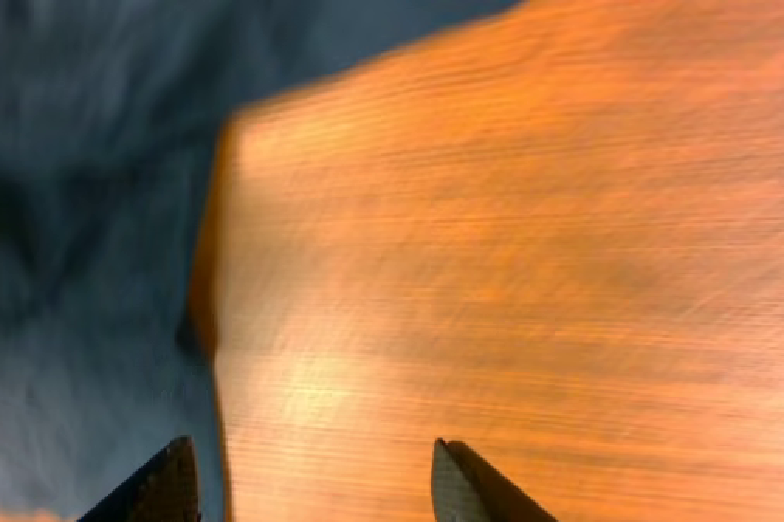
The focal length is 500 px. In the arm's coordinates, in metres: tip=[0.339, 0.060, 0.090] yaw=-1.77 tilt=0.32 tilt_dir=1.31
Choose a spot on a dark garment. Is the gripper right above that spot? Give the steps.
Dark garment: pixel (33, 110)
Going straight down, the gripper lands at: (417, 266)
Gap right in the picture: about -0.173 m
Gap up in the picture: about 0.050 m
Picture right, in the arm's axes = (cos(yaw), sin(yaw)) = (cos(-1.77), sin(-1.77)) = (-0.198, -0.980)
Picture up, in the arm's axes = (-sin(yaw), cos(yaw)) = (0.980, -0.198)
Move = gap right * picture right + gap up * picture up = -0.173 * (-0.198, -0.980) + 0.050 * (0.980, -0.198) = (0.083, 0.160) m
Target = tip + move = (0.339, 0.060) + (0.083, 0.160) = (0.422, 0.220) m
Distance to move = sqrt(0.083^2 + 0.160^2) = 0.180 m
Lined up (within 0.02 m)? 0.180 >= 0.02, so no
